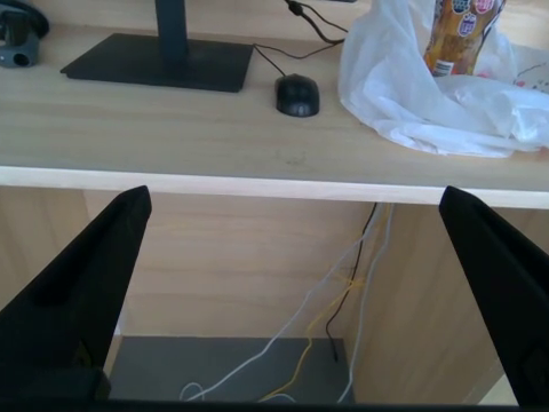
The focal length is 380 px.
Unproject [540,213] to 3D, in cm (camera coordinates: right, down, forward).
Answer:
(32.2, 0.9, 45.3)

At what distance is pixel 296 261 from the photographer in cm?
97.9

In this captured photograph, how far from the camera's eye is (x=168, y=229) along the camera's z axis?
89.6 cm

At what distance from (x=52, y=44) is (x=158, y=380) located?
2.940ft

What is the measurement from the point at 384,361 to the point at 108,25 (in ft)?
2.94

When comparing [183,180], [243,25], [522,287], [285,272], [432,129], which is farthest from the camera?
[285,272]

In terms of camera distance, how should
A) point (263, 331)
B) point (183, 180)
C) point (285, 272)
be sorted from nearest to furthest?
point (183, 180) → point (285, 272) → point (263, 331)

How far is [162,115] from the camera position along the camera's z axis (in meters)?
0.39

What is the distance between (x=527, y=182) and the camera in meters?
0.35

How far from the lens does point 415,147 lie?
14.83 inches

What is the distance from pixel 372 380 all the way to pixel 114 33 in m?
0.94

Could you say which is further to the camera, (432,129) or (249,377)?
(249,377)

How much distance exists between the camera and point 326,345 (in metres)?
1.14

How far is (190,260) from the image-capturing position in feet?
3.16

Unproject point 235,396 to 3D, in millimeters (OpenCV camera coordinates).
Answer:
(-113, 539, 1036)

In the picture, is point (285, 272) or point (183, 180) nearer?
point (183, 180)

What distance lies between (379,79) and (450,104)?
0.08 meters

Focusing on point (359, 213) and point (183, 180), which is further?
point (359, 213)

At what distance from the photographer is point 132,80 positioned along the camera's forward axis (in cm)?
44.8

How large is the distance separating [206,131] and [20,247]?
47.1 cm

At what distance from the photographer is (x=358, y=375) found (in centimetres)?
103.4

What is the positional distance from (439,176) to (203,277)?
78.4 cm

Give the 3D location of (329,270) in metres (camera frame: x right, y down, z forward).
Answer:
(0.147, 0.175, 0.999)
